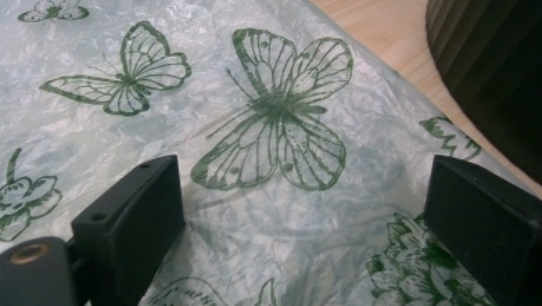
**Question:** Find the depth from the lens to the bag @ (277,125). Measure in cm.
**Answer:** The depth is 10.3 centimetres.

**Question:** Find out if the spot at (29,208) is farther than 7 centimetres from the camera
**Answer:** Yes

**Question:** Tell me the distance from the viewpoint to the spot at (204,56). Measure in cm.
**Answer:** That's 12.4 centimetres.

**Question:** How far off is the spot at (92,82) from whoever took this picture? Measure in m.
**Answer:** Roughly 0.116 metres from the viewpoint.

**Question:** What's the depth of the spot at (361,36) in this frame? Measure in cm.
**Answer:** That's 14.2 centimetres.

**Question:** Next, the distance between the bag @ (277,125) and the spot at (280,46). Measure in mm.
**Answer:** My estimate is 39 millimetres.

